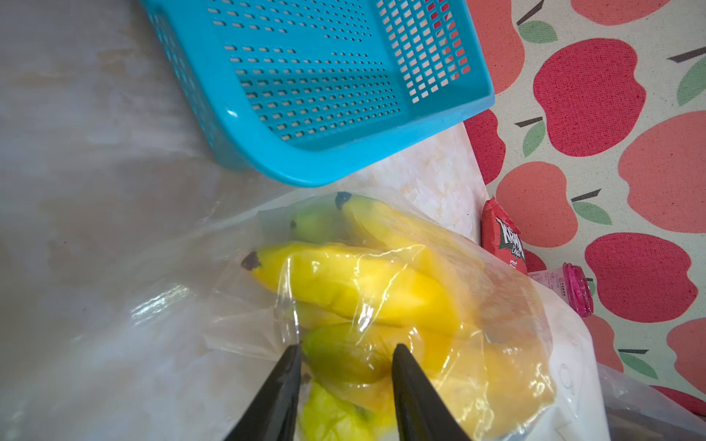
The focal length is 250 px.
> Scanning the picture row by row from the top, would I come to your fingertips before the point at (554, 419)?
Yes.
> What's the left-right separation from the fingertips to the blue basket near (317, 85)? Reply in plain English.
Should be 1.2 inches left.
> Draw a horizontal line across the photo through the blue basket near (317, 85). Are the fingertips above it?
No.
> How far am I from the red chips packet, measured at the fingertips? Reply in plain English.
Approximately 17.1 inches.
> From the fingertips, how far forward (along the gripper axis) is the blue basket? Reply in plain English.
The blue basket: 8.5 inches.
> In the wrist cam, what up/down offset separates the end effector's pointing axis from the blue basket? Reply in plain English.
3.4 inches up relative to the gripper axis.
